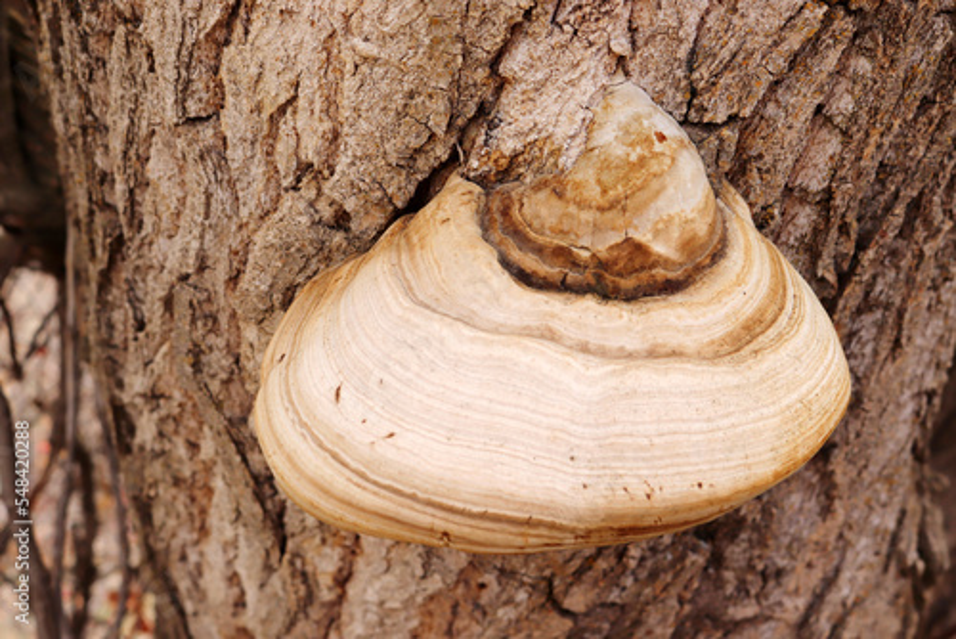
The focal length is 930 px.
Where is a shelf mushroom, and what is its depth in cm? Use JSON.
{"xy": [553, 358], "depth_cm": 29.9}
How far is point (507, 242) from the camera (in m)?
0.322
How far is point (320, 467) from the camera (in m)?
0.302
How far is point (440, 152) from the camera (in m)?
0.358
